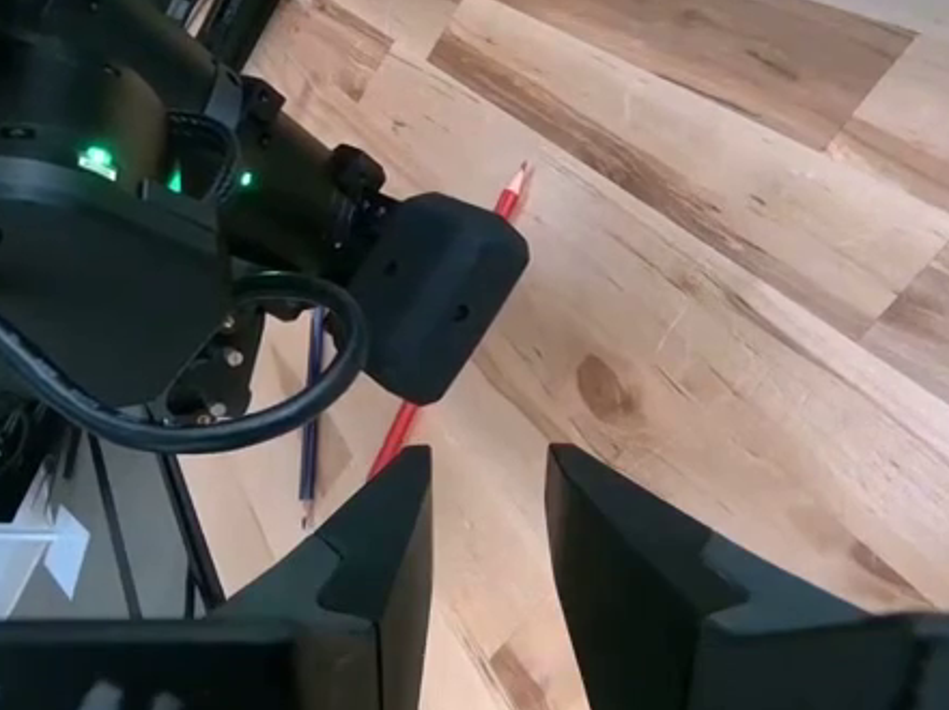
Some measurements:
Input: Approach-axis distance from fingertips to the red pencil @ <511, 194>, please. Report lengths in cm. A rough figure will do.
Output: 24
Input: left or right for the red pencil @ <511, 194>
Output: right
